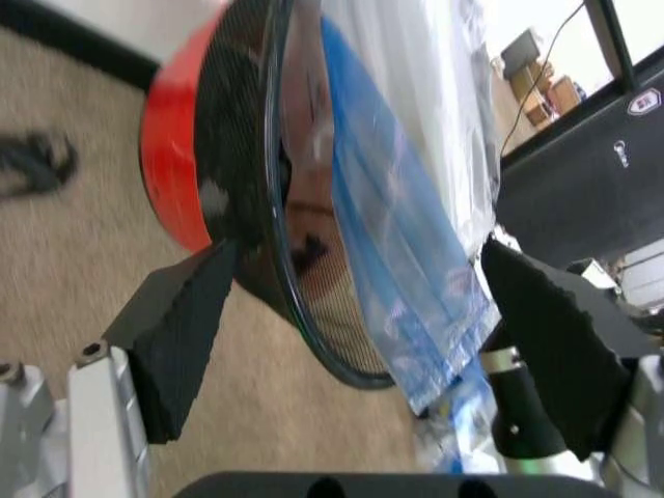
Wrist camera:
Pixel (156, 232) appears at a camera distance of 474 mm.
Pixel (122, 186) and pixel (135, 65) sit about 137 mm from each other.
Pixel (326, 435) sits 563 mm from the camera.
